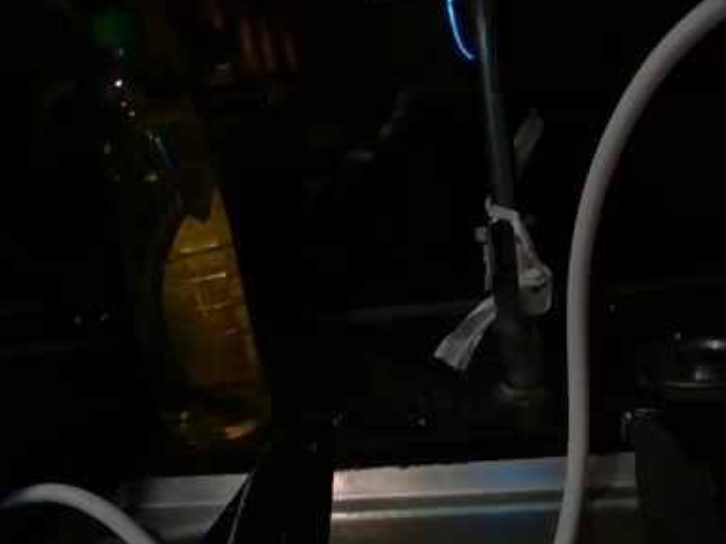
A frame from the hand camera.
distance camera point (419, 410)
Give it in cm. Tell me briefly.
47.2 centimeters.
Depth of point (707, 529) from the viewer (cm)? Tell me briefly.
7.6 centimeters.
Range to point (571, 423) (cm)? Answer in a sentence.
It's about 38.4 centimeters away.
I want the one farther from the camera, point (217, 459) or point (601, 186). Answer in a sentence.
My answer is point (217, 459).
